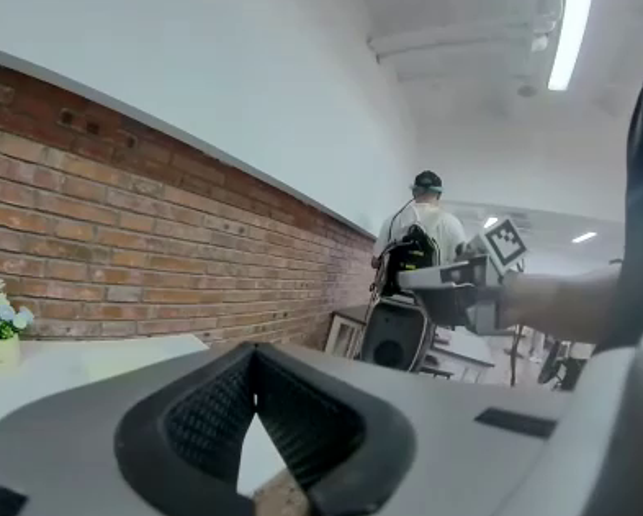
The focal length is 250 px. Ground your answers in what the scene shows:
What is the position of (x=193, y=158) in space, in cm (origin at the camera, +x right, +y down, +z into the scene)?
(-43.0, -34.7, 73.1)

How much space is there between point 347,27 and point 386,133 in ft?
3.262

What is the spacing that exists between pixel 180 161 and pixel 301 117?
0.588 m

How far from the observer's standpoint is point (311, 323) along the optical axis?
1.812 metres

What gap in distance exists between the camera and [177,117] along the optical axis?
1.688 ft

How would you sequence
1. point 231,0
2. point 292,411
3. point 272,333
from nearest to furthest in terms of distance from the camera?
point 292,411, point 231,0, point 272,333

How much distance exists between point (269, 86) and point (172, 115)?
0.444 meters

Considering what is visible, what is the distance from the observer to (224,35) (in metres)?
0.561

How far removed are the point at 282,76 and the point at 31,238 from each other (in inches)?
40.83

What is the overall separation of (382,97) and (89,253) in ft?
7.521

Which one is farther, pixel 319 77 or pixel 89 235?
pixel 319 77

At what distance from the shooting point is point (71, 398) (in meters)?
0.048

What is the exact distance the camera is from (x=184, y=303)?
2.720 feet

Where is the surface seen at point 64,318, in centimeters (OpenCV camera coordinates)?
(-69.7, 20.5, 45.7)

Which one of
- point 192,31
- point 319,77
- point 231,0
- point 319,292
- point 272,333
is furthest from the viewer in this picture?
point 319,292

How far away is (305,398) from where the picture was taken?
86mm

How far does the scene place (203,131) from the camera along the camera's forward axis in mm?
600

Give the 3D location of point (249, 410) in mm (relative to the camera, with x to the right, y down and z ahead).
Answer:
(-29, 72, 104)

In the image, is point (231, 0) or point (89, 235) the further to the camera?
point (231, 0)

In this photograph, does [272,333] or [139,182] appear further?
[272,333]

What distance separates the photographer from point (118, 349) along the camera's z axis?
1.893 ft

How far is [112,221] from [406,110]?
10.647 ft

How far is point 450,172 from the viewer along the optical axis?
3233 mm
